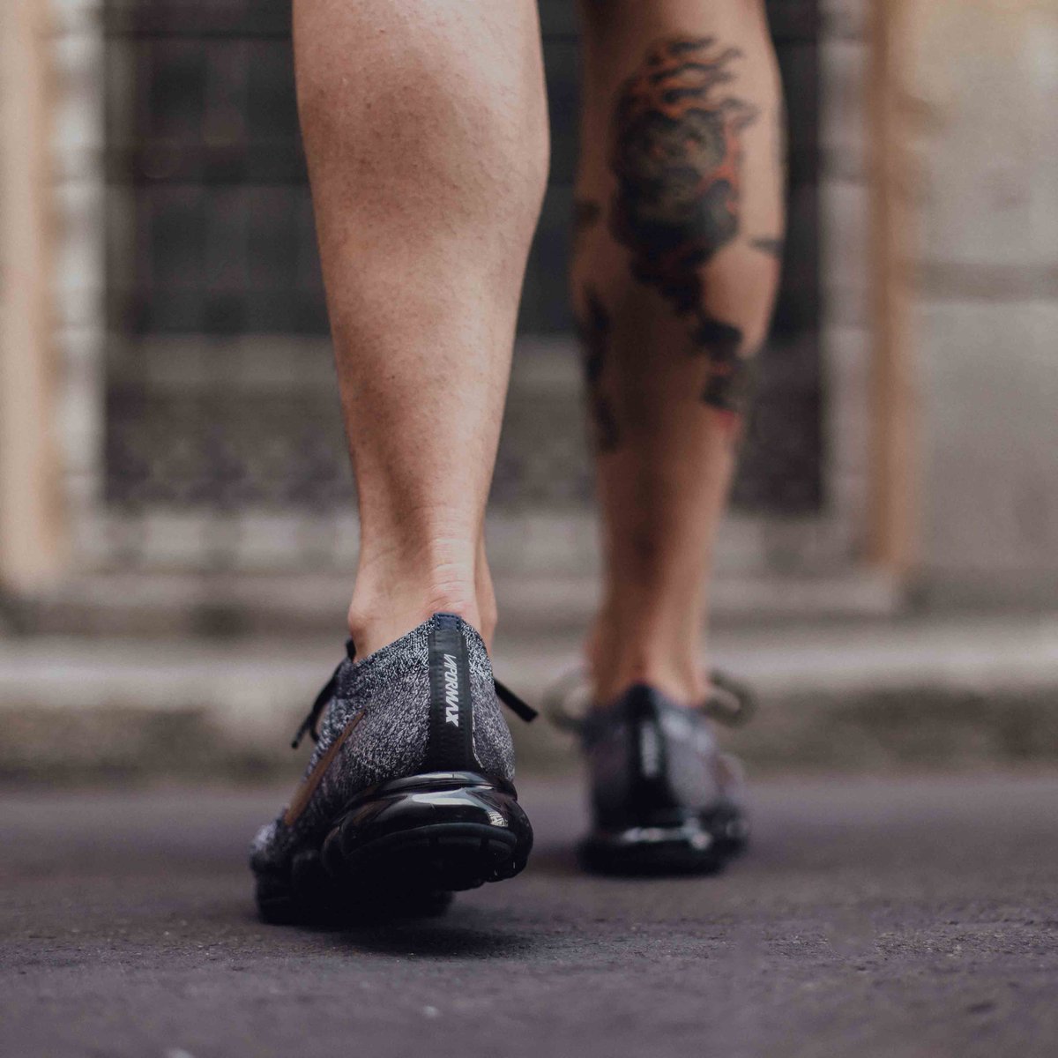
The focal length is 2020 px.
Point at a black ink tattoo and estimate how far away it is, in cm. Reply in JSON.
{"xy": [683, 186], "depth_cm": 123.8}
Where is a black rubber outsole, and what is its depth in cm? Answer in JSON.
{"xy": [403, 851], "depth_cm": 84.2}
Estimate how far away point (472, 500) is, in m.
0.938
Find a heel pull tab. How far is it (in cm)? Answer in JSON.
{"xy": [450, 699], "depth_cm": 87.8}
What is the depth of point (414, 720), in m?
0.875
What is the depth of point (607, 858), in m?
1.184
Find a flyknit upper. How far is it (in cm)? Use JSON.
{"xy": [387, 733], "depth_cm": 88.1}
